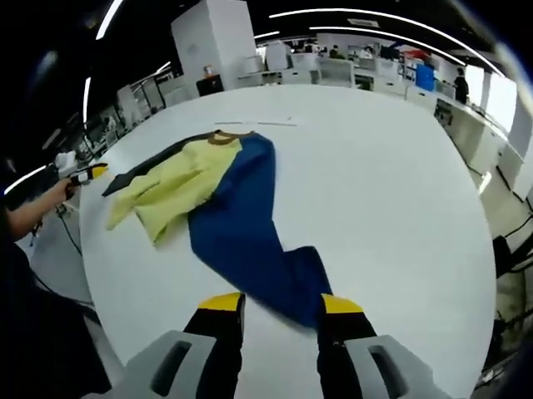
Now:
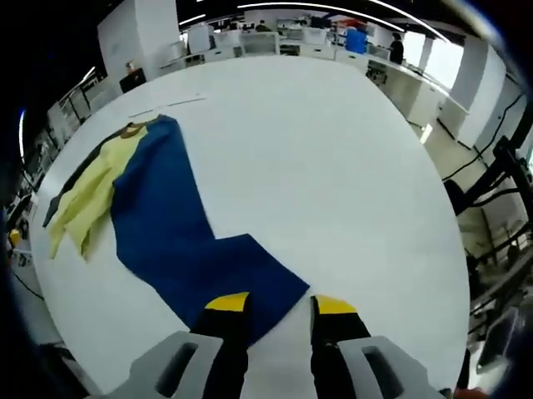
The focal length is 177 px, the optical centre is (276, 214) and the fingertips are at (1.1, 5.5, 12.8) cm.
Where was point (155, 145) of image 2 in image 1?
[252, 163]
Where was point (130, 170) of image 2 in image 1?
[226, 181]
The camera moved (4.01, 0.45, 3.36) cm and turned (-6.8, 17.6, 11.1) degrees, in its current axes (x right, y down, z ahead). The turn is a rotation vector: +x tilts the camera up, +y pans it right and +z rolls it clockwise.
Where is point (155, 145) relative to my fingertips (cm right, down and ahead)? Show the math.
Same point in image 1: (252, 163)
Lens distortion: too large to triangulate
Depth by eye ≈ 20.2 cm
Right of the camera ≈ -18.0 cm
Down from the camera ≈ -10.1 cm
From the fingertips = (right, down, depth) - fingertips = (-18.0, -10.1, 20.2) - (1.1, 5.5, 12.8) = (-19.1, -15.6, 7.4) cm
Would closing now pinch that exact spot? no
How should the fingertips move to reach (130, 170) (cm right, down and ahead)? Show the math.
Same point in image 1: (226, 181)
Lens distortion: too large to triangulate
Depth by eye ≈ 16.9 cm
Right of the camera ≈ -19.3 cm
Down from the camera ≈ -5.8 cm
From the fingertips = (right, down, depth) - fingertips = (-19.3, -5.8, 16.9) - (1.1, 5.5, 12.8) = (-20.4, -11.3, 4.1) cm
Would closing now pinch that exact spot? no
